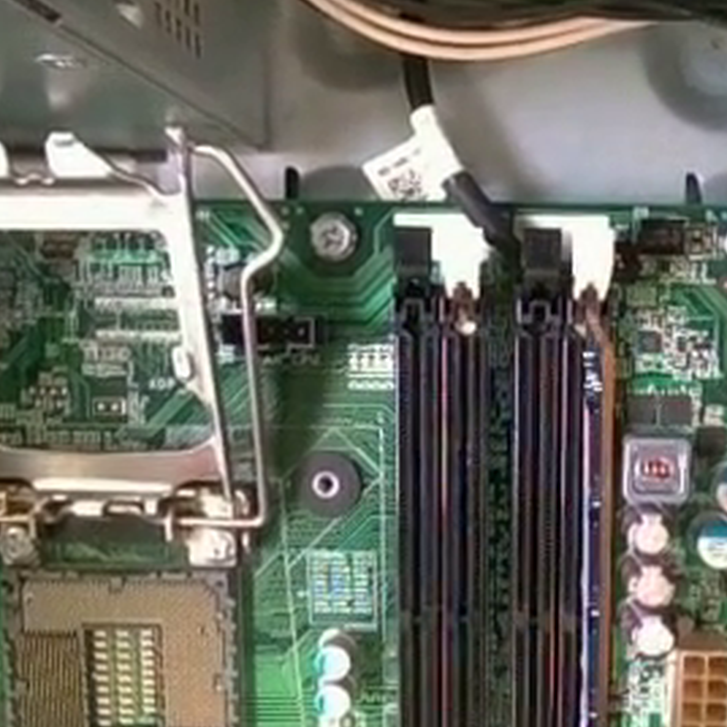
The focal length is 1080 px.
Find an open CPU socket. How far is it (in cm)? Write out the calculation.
Pixel: (131, 679)
Edge pixels: (12, 679), (234, 679)
Size in the image = 234 - 12 = 222 px
Physical size: about 4.1 cm
Distance from the camera = focal length * physical size / size in the image = 1080 * 4.1 / 222 = 19.9 cm
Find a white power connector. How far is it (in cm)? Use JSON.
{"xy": [701, 684], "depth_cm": 18.8}
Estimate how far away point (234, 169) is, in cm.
15.8
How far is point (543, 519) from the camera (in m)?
0.187
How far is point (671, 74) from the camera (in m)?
0.192
